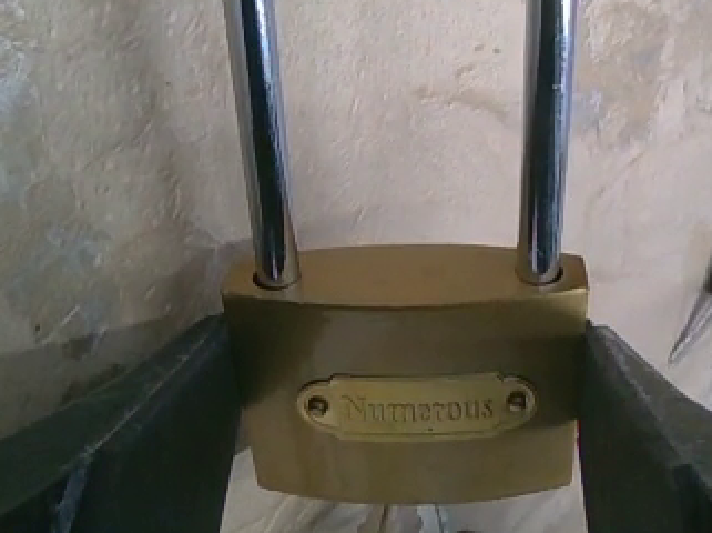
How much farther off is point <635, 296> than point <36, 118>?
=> 6.3 inches
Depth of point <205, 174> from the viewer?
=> 5.7 inches
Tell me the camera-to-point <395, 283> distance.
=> 5.4 inches
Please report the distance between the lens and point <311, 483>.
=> 6.0 inches
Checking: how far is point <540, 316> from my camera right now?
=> 5.2 inches
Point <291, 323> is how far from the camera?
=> 5.4 inches
